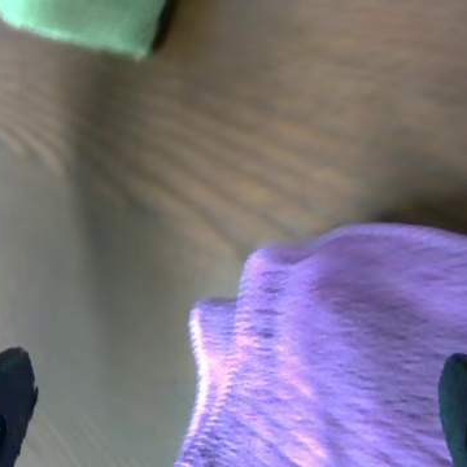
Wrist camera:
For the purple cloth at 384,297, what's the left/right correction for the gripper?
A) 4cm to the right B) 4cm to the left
A) 4cm to the right
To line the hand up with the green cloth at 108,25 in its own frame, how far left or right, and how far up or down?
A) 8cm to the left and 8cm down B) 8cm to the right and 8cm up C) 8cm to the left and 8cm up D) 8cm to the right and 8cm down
C) 8cm to the left and 8cm up
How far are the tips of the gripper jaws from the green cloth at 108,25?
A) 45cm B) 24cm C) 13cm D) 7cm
B) 24cm
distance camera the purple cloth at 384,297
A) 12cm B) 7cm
A) 12cm
